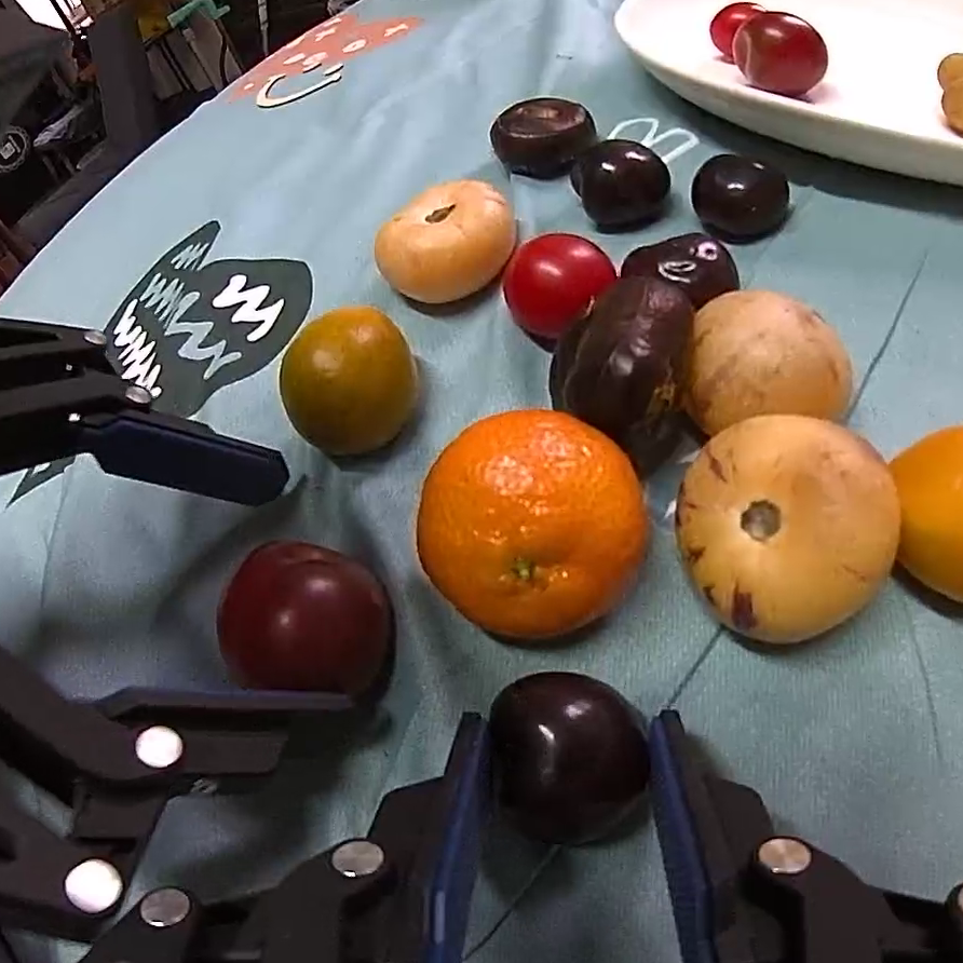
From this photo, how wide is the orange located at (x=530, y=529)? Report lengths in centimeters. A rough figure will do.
Around 4 centimeters
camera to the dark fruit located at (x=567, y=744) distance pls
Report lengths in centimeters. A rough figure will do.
Around 11 centimeters
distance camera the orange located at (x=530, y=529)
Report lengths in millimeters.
Around 117 millimeters
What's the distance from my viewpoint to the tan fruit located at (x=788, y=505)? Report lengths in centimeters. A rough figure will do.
Around 12 centimeters
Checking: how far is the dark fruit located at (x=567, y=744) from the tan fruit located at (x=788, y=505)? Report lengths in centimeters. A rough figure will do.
Around 6 centimeters
